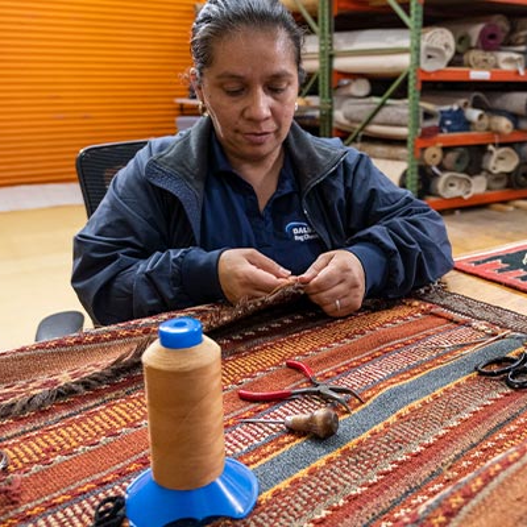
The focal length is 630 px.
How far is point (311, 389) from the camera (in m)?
0.89
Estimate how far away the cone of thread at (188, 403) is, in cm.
55.6
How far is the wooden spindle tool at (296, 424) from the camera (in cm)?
78.6
